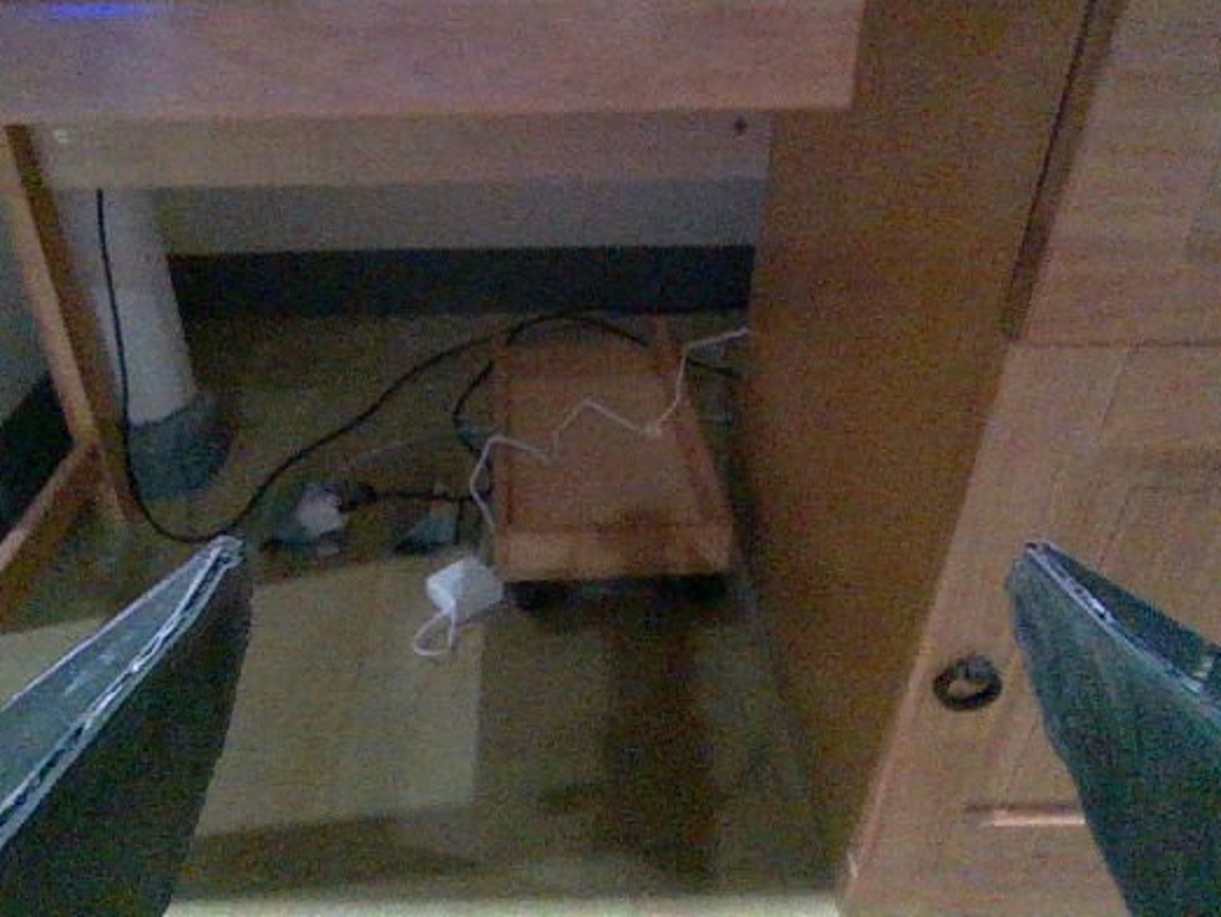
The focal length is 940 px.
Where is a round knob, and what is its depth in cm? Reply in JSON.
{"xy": [964, 679], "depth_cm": 58.0}
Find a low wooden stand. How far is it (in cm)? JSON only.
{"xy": [604, 464], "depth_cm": 108.7}
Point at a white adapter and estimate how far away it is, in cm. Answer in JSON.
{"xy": [466, 588], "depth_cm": 96.8}
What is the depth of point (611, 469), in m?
1.082
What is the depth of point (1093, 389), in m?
0.471
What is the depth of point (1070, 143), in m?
0.404
